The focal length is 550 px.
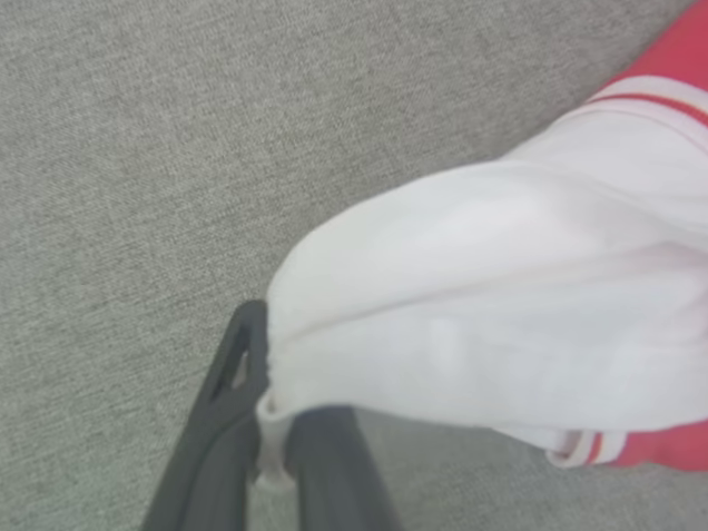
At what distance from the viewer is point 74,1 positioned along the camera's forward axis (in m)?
0.167

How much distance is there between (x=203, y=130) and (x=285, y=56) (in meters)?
0.034

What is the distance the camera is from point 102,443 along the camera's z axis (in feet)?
0.441

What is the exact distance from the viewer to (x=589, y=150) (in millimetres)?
138

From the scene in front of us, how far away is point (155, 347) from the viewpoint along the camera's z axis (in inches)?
5.54

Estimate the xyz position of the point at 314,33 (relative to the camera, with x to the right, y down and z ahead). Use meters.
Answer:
(-0.012, -0.071, 0.168)

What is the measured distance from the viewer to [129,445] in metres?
0.135

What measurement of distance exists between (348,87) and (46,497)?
0.141 m

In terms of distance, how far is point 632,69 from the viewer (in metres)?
0.159

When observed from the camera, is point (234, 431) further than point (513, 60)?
No

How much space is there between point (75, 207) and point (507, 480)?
139 millimetres

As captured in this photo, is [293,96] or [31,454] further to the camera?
[293,96]

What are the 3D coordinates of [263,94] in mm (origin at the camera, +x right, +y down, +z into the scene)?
(-27, -51, 161)

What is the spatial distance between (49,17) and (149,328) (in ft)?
0.358

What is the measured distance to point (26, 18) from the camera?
6.48 inches

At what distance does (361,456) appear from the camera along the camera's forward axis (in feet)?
0.233

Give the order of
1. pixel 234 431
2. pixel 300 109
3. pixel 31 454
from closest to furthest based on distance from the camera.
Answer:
pixel 234 431
pixel 31 454
pixel 300 109

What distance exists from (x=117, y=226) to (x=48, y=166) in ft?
0.096

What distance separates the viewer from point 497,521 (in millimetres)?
142

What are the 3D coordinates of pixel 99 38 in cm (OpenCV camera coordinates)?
(-8.0, -7.2, 16.4)

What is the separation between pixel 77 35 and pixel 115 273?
3.17 inches

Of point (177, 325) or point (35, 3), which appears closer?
point (177, 325)

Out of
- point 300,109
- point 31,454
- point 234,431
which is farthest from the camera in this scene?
point 300,109
